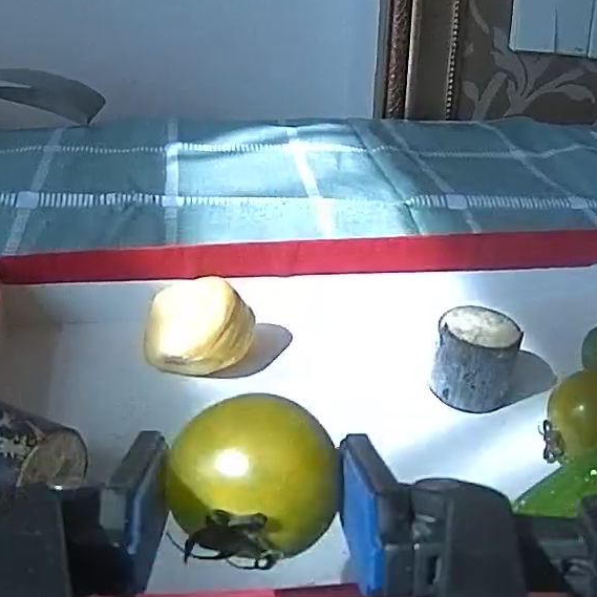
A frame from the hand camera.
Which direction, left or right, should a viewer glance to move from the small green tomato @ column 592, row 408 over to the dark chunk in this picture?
left

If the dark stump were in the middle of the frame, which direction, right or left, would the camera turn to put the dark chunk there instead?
left

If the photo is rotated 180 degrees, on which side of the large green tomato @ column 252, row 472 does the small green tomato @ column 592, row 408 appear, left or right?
left

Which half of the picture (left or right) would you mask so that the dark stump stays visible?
left

